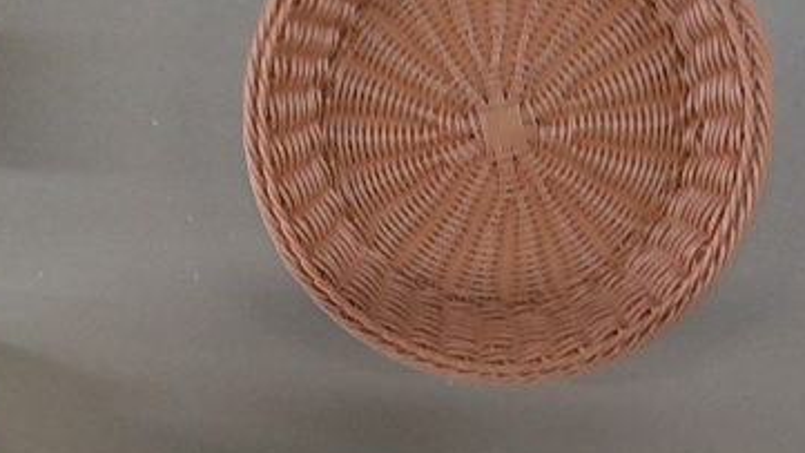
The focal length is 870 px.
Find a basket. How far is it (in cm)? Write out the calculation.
Position in the image: (507, 108)
Edges: (246, 113), (770, 113)
Span in pixels = 770 - 246 = 524 px
Actual span: about 28.8 cm
Depth = focal length * actual span / span in pixels = 870 * 28.8 / 524 = 47.8 cm
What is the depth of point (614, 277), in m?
0.534
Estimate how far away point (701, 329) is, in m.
0.558
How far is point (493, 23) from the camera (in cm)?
50.6
